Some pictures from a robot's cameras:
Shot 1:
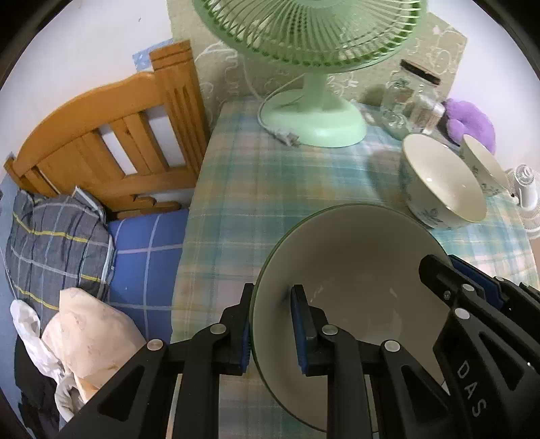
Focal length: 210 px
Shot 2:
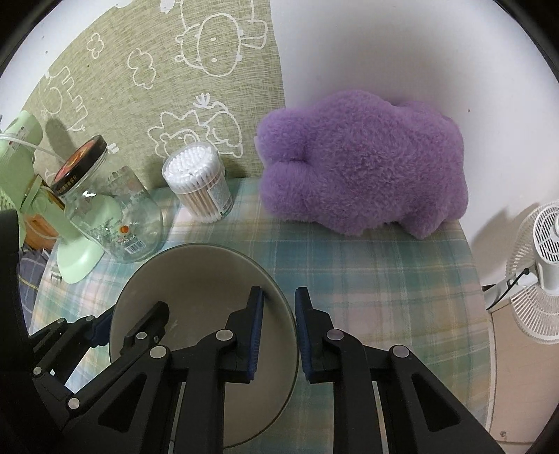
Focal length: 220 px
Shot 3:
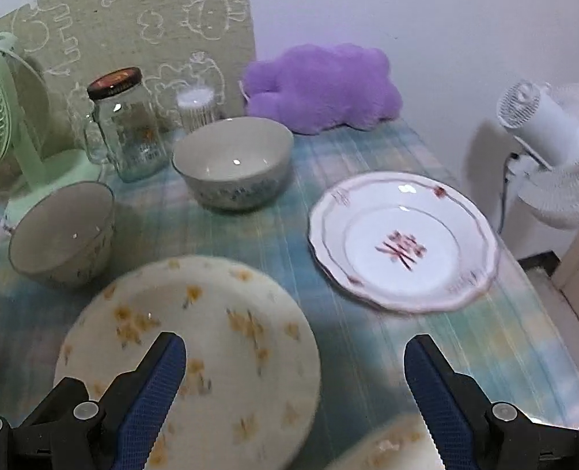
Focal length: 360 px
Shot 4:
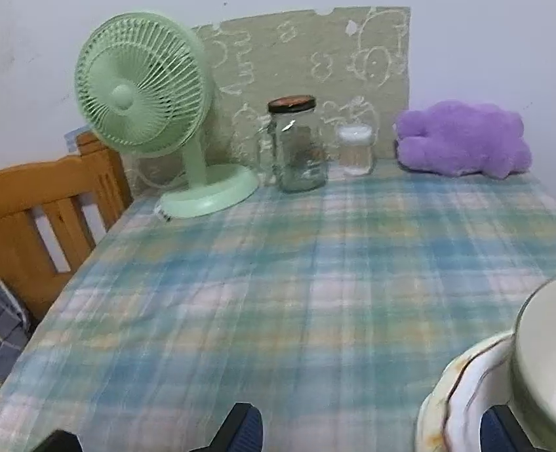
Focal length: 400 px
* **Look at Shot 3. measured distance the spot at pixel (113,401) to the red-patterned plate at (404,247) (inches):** 12
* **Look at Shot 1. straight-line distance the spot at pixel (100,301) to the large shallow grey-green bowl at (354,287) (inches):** 20
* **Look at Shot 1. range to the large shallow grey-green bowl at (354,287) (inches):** 5
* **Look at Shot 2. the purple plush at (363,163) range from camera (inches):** 6
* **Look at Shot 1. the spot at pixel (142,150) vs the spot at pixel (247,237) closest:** spot at pixel (247,237)
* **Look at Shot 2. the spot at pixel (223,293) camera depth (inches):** 5
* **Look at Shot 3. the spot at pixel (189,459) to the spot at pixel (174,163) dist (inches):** 10
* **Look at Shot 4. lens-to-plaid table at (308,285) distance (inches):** 16
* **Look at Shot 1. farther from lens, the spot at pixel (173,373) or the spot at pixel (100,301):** spot at pixel (100,301)
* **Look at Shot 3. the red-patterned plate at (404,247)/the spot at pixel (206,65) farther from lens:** spot at pixel (206,65)
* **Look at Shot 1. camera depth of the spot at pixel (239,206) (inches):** 8
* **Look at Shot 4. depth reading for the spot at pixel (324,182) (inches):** 25
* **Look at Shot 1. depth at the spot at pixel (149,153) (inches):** 16
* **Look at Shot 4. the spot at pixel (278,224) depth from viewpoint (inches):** 21
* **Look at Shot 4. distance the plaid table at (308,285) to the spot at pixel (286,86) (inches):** 16
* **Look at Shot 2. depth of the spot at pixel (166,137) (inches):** 9
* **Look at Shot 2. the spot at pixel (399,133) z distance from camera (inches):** 5
